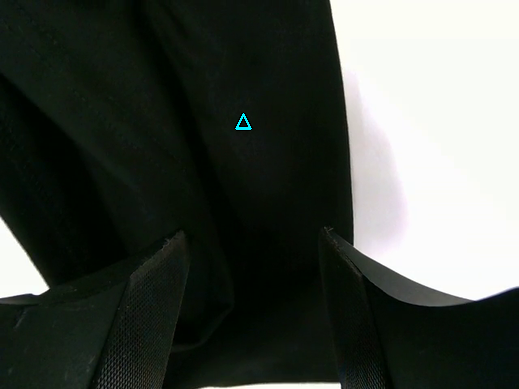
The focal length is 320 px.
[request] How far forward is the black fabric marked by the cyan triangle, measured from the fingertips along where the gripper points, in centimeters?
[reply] 3.9 centimeters.
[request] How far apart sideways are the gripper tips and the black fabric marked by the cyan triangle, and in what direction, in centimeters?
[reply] Left: 0.5 centimeters.
